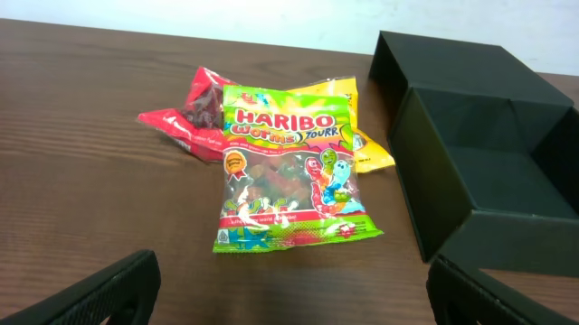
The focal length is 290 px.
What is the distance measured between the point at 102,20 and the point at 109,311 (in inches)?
26.28

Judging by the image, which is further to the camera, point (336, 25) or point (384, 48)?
point (336, 25)

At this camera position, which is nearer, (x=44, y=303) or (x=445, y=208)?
(x=44, y=303)

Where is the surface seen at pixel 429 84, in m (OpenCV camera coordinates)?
(0.159, -0.091, 0.337)

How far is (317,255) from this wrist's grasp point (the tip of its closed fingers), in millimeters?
171

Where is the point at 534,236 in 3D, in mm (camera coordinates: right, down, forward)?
(178, 54, 213)

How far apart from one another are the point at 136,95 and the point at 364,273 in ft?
1.212

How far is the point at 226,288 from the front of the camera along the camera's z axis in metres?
0.228

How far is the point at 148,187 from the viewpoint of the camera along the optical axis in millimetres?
292

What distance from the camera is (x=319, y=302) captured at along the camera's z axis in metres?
0.228

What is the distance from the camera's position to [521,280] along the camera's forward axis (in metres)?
0.259

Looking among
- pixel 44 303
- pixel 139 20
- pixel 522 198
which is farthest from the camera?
pixel 139 20

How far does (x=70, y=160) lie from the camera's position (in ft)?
1.004

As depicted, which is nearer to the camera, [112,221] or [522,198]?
[112,221]

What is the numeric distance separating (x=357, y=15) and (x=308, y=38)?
0.104 meters

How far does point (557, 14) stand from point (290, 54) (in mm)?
543

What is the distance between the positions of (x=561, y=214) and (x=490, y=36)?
1.481 feet

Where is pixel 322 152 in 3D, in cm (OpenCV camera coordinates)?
(3.0, -1.1, 28.3)

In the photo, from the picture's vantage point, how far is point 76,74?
42.7 centimetres

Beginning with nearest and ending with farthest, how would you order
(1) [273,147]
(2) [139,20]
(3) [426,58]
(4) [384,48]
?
1. (1) [273,147]
2. (3) [426,58]
3. (4) [384,48]
4. (2) [139,20]

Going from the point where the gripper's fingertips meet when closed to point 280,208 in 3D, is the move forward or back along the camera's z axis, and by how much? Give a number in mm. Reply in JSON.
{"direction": "forward", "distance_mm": 147}

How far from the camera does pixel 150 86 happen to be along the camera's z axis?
0.424m

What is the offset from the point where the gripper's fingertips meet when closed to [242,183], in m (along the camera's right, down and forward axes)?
(-0.041, -0.016, 0.155)

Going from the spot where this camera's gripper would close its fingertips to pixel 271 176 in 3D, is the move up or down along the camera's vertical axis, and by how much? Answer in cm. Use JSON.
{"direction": "up", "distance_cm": 2.2}

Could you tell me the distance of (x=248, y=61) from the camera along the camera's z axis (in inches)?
20.24

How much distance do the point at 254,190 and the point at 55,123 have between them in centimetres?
27.7

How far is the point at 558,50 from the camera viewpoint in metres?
0.629
